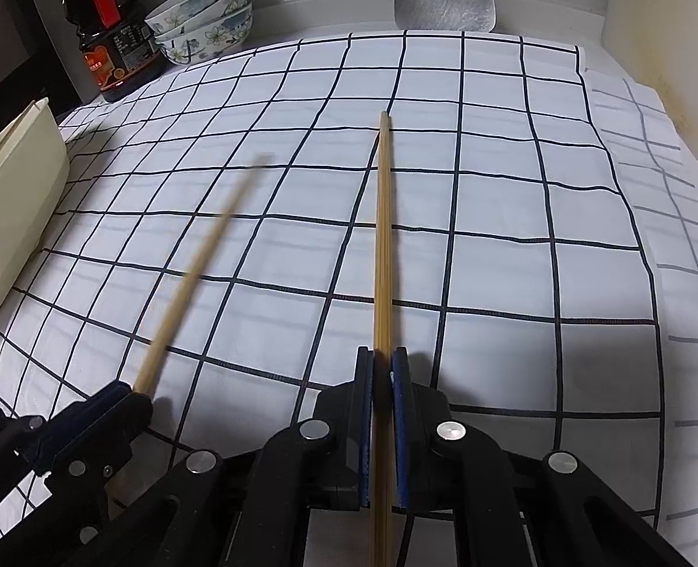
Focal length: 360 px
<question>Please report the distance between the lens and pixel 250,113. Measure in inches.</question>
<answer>9.5</answer>
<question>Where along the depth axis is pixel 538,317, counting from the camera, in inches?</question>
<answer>4.9</answer>
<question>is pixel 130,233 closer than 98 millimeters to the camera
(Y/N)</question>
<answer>N</answer>
